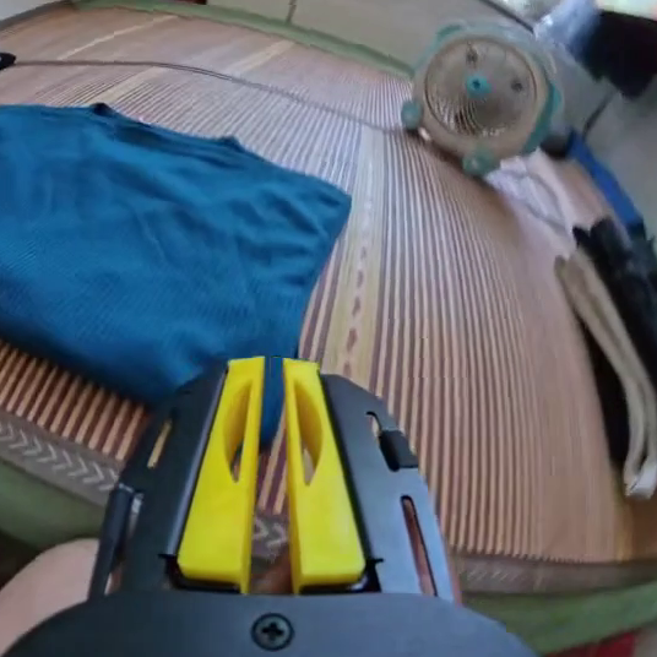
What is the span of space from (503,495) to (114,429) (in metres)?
0.42

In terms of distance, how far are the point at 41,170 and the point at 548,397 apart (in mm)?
828

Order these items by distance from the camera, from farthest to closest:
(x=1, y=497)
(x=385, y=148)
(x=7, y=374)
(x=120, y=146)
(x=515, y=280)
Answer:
(x=385, y=148)
(x=515, y=280)
(x=120, y=146)
(x=7, y=374)
(x=1, y=497)

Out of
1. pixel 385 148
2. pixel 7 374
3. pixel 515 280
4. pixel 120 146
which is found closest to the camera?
pixel 7 374

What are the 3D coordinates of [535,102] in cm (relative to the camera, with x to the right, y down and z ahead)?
(52.6, -56.0, 68.2)

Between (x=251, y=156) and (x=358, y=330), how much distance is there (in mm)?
349

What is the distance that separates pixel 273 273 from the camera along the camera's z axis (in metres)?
0.38

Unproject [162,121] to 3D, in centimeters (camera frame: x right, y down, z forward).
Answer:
(-29.3, -39.7, 53.6)

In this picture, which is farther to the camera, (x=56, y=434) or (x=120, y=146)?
(x=120, y=146)

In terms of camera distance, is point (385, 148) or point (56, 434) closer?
point (56, 434)

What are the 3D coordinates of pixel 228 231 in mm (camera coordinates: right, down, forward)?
(-123, -126, 417)

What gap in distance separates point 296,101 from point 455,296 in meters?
0.64

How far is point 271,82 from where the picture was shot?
81.3 centimetres

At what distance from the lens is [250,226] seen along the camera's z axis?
0.43 metres

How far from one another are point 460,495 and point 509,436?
118mm

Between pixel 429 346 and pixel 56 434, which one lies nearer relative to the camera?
pixel 56 434

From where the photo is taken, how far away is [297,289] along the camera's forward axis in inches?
14.89

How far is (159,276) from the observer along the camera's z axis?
34.6cm

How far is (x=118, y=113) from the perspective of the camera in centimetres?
49.5

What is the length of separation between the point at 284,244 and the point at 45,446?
13.58 inches

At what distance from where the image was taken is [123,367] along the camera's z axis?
10.36 inches

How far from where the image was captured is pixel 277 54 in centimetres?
104.6

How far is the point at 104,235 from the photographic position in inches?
13.81
